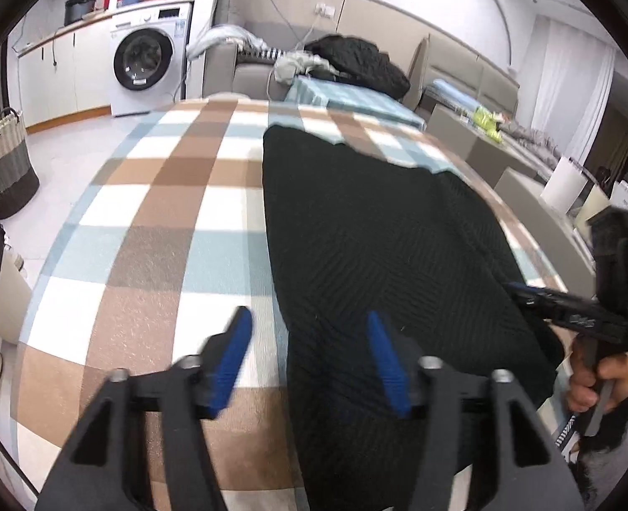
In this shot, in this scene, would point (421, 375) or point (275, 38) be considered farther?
point (275, 38)

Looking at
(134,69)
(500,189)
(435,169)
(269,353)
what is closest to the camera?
(269,353)

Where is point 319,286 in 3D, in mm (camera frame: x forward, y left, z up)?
(184, -4, -22)

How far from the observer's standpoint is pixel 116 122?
4.549ft

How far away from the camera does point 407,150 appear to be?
48.8 centimetres

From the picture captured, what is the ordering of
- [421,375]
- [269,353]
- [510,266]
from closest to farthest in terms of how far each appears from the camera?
[421,375] < [269,353] < [510,266]

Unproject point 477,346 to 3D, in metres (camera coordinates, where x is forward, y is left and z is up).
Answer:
(0.173, -0.135, -0.076)

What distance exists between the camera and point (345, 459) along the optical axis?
110 millimetres

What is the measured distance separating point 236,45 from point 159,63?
611 millimetres

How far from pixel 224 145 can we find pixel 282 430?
34.4 centimetres

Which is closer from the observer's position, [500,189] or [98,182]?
[98,182]

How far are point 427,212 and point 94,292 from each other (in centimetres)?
35.2

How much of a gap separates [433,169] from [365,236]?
32.4 cm

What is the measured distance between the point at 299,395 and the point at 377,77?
80.05 inches

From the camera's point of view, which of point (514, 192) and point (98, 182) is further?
point (514, 192)

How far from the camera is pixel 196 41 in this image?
1114 mm

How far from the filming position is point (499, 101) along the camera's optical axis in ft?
8.70

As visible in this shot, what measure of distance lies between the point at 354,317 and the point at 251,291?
0.08 metres

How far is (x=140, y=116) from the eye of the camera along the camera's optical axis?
4.906ft

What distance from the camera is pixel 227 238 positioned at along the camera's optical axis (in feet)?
0.71

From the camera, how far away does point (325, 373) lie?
5.65 inches

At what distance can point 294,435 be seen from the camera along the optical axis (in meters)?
0.12

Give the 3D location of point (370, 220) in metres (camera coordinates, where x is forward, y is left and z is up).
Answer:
(0.254, -0.057, 0.035)
